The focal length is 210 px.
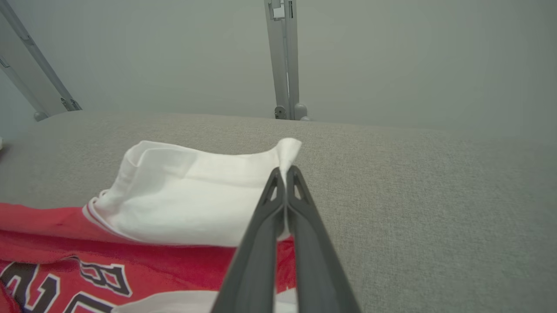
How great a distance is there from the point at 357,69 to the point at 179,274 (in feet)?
1.784

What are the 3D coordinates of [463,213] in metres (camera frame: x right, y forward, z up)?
(0.173, 0.194, -0.054)

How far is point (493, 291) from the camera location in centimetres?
14.5

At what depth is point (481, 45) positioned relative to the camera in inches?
15.88

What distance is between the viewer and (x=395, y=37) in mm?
452

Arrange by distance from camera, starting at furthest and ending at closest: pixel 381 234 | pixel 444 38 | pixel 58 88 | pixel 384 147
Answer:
pixel 58 88, pixel 444 38, pixel 384 147, pixel 381 234

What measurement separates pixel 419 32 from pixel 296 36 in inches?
10.34

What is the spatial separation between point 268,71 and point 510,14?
49.8 cm

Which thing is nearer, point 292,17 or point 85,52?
point 292,17

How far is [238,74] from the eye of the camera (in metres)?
0.612

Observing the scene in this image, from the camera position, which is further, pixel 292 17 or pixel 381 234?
pixel 292 17

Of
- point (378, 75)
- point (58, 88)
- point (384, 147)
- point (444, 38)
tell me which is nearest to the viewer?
point (384, 147)

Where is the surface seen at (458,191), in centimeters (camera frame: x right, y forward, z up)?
(18.4, 21.4, -3.7)

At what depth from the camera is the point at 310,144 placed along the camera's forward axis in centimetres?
28.5

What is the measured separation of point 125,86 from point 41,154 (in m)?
0.524

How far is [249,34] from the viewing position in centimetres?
52.9

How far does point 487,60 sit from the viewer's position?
1.366 feet

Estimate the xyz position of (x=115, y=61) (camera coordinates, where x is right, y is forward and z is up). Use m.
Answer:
(-0.540, 0.694, 0.312)

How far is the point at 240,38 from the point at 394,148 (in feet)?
1.522

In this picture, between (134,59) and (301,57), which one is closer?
(301,57)

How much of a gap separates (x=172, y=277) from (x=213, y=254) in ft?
0.114

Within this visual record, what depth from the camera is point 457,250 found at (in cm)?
16.9

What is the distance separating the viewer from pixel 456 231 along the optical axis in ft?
0.595
